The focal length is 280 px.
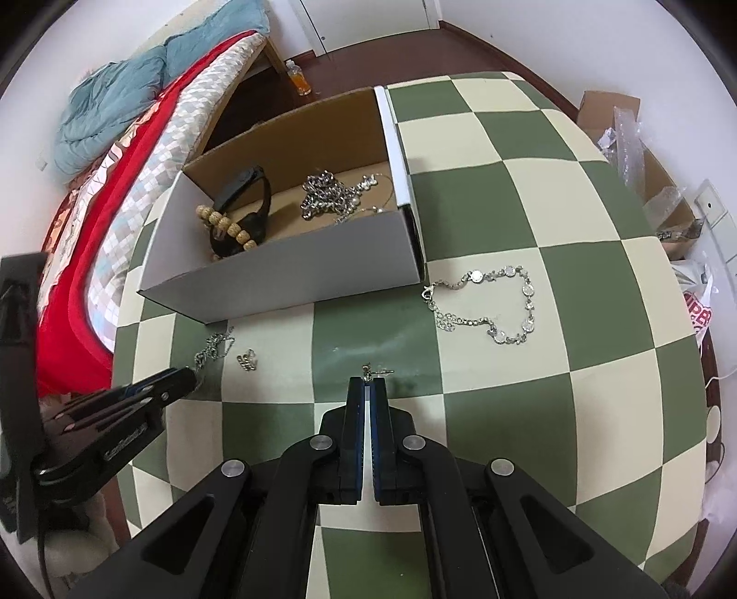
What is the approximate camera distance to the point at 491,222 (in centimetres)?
16.9

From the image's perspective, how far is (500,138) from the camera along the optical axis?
0.190 m

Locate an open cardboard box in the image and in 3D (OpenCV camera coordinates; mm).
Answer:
[295,281], at (-40, -18, 154)

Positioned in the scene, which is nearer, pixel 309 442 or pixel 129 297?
pixel 309 442

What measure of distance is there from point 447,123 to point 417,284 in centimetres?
16.7

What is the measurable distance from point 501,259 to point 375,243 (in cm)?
8.6

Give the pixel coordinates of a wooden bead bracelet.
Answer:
(228, 227)

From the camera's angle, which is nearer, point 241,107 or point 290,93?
point 290,93

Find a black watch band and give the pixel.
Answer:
(258,194)

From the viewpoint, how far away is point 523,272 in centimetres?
15.1

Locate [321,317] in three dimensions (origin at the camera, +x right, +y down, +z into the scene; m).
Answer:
(-0.029, 0.003, 0.180)

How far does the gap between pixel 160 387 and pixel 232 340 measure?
6.6 centimetres

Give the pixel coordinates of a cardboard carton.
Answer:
(645,152)

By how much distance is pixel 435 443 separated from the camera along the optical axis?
77mm

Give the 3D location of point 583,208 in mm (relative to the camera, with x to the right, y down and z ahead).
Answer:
(159, -77, 152)

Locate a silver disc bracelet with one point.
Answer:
[498,303]

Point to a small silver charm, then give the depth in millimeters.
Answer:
[246,360], 184 millimeters

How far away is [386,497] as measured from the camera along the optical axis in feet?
0.214

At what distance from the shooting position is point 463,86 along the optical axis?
22.7cm

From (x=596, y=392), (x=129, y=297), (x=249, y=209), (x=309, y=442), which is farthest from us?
(x=129, y=297)

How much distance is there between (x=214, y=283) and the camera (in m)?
0.146

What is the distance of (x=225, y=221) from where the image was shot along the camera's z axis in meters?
0.174

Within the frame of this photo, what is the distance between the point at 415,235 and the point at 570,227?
0.403 feet
